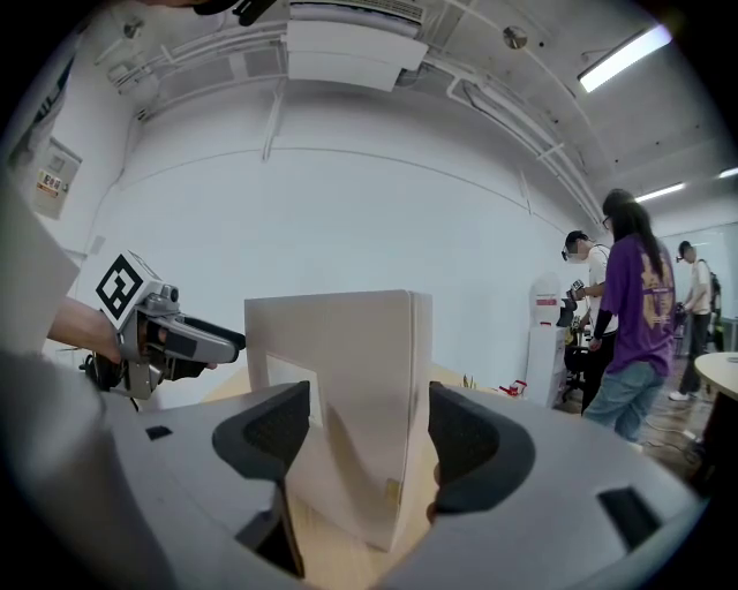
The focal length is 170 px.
Input: Which of the box at (347, 380) and the spot at pixel (401, 146) is at the front, depth-wise?
Output: the box at (347, 380)
Input: Which is farther away in this picture, the spot at pixel (332, 364) or the spot at pixel (344, 149)?
Output: the spot at pixel (344, 149)
Input: Estimate the camera's range to the spot at pixel (467, 339). Measure in centimeters.
Output: 110.5 centimeters
Input: how much behind the spot at pixel (337, 365) is the spot at pixel (479, 368)
Measure in centimeters.
Output: 102.5 centimeters
Input: distance from camera to the spot at pixel (239, 160)? Measure in centimeters.
Output: 80.0 centimeters
Input: Let me check the distance from the spot at pixel (479, 368) to the box at (347, 380). Measure in centimeters.
Output: 140.9 centimeters
